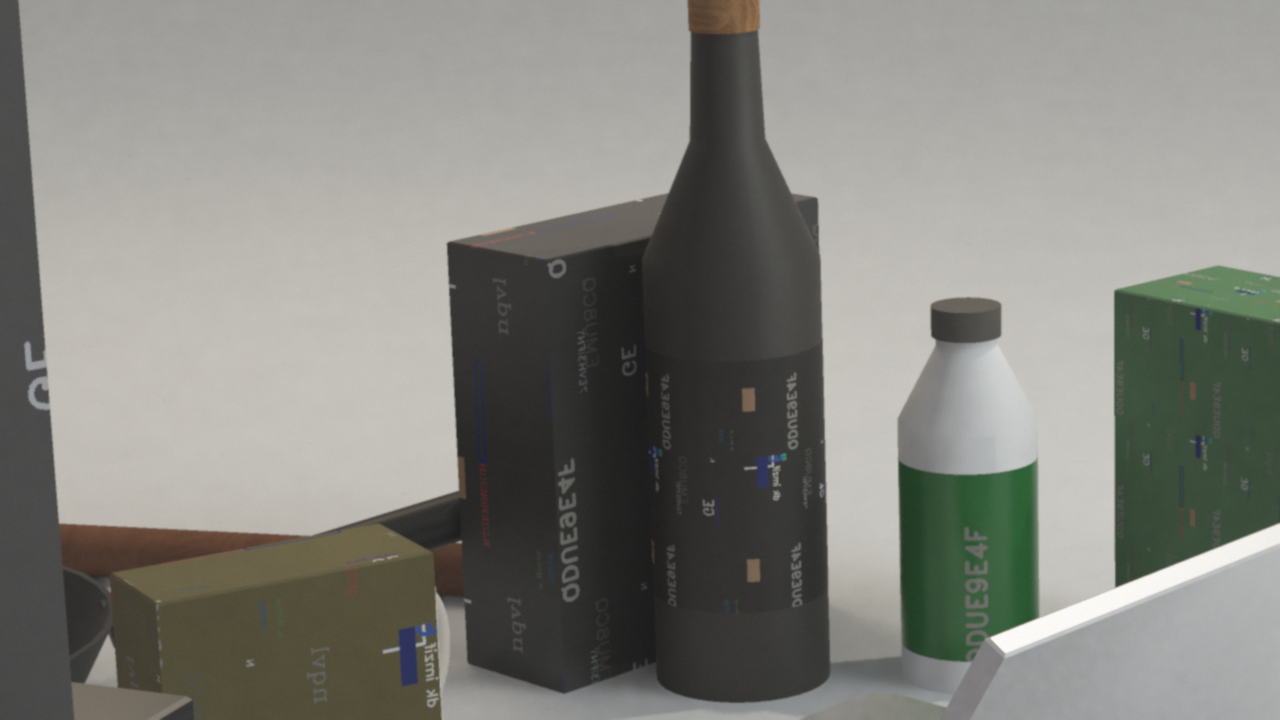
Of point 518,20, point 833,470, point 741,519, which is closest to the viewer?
point 741,519

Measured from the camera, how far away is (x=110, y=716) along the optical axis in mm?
784

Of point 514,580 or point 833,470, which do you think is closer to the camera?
point 514,580

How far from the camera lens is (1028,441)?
1.48m

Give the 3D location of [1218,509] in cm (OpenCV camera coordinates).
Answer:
(24.2, 6.2, 146.5)

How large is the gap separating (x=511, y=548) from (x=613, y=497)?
5.0cm

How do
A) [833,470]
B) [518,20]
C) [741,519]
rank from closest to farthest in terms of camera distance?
[741,519], [833,470], [518,20]

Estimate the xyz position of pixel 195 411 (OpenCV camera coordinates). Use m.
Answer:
(-0.256, 0.030, 2.020)

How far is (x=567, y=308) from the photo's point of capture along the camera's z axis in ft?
4.86

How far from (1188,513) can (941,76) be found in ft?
5.38

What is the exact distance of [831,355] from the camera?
6.883 feet

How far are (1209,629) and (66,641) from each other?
0.42m

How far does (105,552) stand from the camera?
1691 millimetres

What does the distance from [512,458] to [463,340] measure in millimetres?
56

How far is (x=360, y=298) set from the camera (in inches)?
90.42

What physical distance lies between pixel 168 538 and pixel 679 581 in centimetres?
30.9

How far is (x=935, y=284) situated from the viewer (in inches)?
89.63

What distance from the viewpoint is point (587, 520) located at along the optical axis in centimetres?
150.9

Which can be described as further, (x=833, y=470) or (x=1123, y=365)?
(x=833, y=470)

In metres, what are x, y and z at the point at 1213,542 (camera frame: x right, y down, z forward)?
(0.240, 0.077, 1.471)

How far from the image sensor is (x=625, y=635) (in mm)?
1536

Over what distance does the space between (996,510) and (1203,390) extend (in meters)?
0.10
